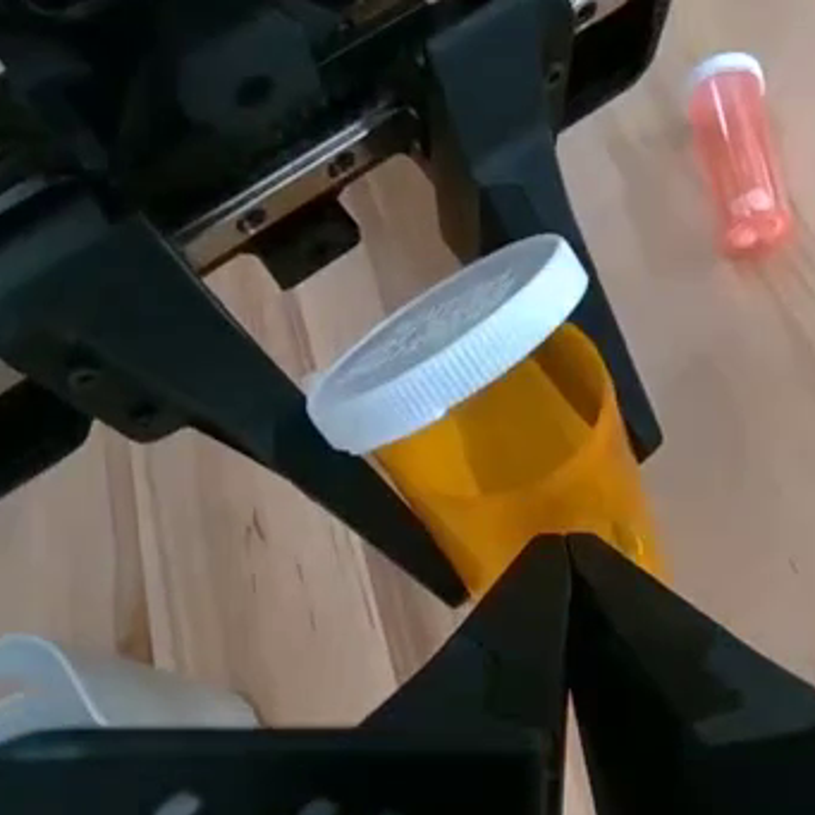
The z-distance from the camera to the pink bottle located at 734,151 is 25 centimeters.
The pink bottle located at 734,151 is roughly 2 centimeters across.
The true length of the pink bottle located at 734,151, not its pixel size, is 6 centimeters.
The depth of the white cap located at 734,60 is 25 centimeters.
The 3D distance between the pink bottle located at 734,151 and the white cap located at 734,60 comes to 3 centimeters.
